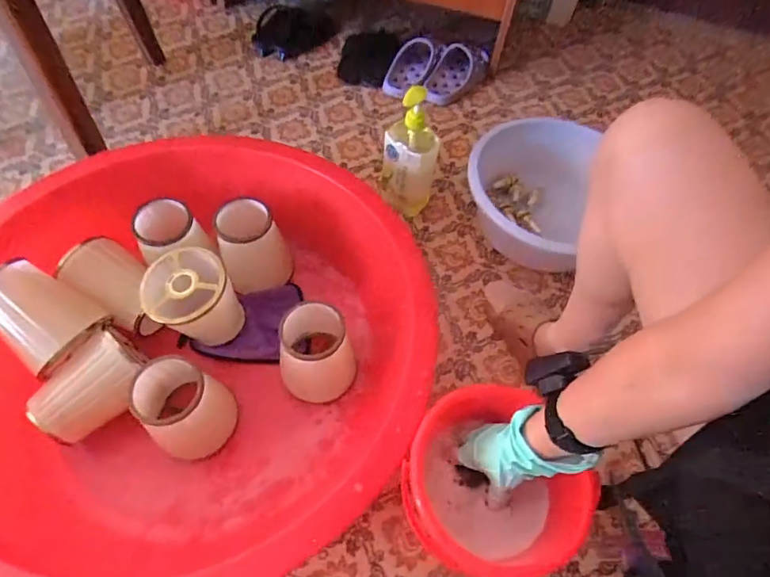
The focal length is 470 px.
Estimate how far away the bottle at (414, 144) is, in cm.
88.9
